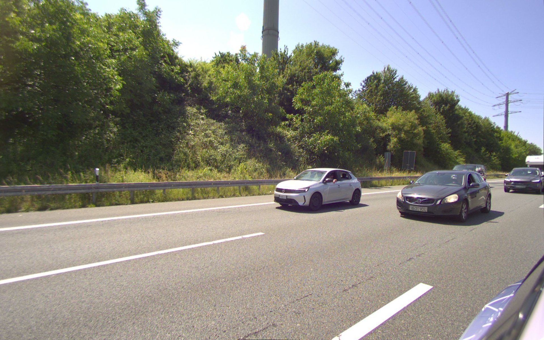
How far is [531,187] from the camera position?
58.3 ft

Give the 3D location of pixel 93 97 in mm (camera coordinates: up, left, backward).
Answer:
(3633, 9481, -15219)

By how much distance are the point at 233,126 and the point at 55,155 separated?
12091mm

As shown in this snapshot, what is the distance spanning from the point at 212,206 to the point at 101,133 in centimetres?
936

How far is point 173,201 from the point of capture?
38.8 ft

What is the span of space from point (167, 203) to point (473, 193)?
10563mm

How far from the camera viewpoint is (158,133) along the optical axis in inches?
718

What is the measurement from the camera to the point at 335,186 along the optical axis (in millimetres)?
10353

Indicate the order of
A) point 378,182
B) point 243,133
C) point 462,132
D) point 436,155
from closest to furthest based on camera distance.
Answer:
point 243,133 → point 378,182 → point 436,155 → point 462,132

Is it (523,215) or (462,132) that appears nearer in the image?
(523,215)

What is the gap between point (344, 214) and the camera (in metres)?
8.97

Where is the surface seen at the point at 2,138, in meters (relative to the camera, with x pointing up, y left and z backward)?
(1.27, 12.39, -13.12)

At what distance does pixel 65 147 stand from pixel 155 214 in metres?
8.98

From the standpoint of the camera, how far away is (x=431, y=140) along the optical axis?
42.5 m

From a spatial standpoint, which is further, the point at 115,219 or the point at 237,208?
the point at 237,208

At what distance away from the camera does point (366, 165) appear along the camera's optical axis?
3023 centimetres

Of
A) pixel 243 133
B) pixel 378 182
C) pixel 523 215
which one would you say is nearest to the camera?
pixel 523 215

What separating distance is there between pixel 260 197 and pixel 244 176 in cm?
269

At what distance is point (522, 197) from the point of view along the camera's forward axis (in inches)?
587

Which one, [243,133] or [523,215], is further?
[243,133]

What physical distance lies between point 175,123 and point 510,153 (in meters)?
91.4

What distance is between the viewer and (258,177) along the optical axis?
16.7 meters

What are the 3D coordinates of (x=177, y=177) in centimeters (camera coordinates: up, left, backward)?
(-55, 477, -1472)
